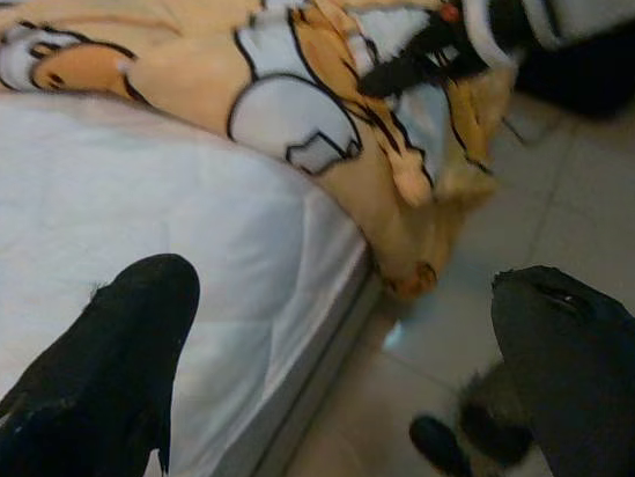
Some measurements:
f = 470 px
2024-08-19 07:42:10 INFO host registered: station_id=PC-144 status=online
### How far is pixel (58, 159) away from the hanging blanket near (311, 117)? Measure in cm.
21.0 centimetres.

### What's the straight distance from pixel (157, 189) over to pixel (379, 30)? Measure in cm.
25.0 centimetres.

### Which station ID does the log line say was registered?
PC-144

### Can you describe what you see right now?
I see the corner of a bed with a white quilted surface and an orange cartoon-print blanket hanging over its edge, with a tiled floor beside it, two dark gripper fingers in front and another dark gripper at the top.

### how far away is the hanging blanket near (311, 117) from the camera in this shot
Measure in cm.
39.0 centimetres.

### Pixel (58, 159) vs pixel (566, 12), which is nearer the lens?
Pixel (566, 12).

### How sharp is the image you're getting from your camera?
Somewhat blurry and grainy

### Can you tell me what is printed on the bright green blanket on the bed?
The blanket isn't green; it's orange-yellow, with white cartoon-like shapes outlined in black.

